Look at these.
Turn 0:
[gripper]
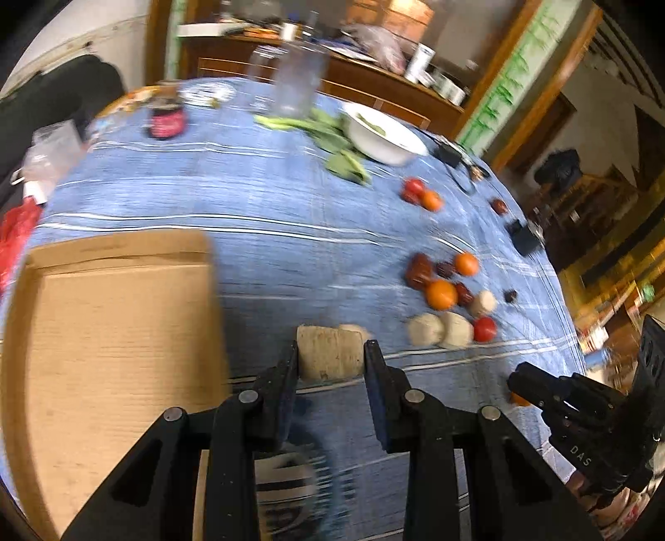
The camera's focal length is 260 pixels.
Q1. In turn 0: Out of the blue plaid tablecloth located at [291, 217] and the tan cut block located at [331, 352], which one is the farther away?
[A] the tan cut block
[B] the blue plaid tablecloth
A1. B

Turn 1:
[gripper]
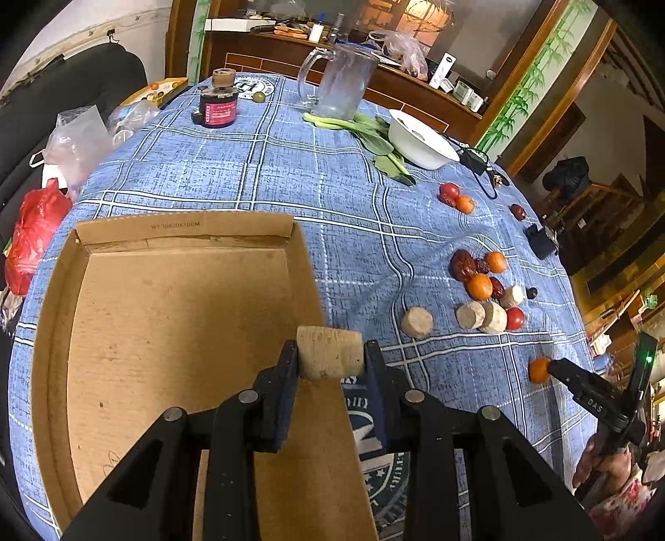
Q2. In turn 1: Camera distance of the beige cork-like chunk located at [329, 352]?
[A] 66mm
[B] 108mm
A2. B

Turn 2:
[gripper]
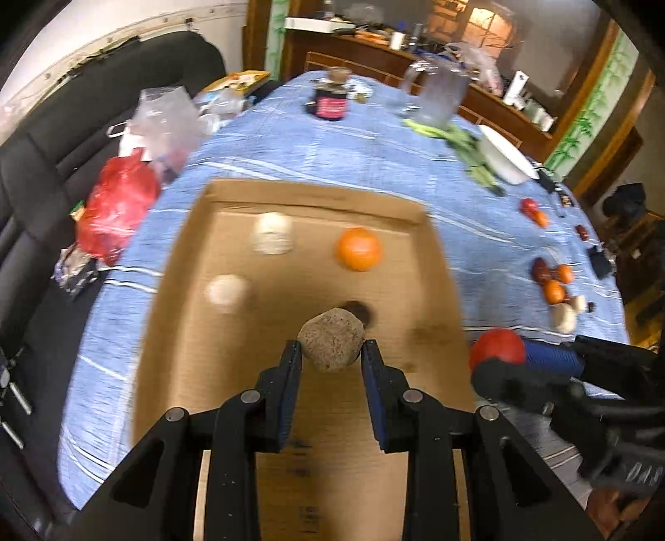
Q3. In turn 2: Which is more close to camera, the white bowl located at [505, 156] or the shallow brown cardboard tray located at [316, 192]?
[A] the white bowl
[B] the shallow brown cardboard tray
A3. B

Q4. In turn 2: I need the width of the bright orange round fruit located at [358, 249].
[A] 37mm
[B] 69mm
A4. A

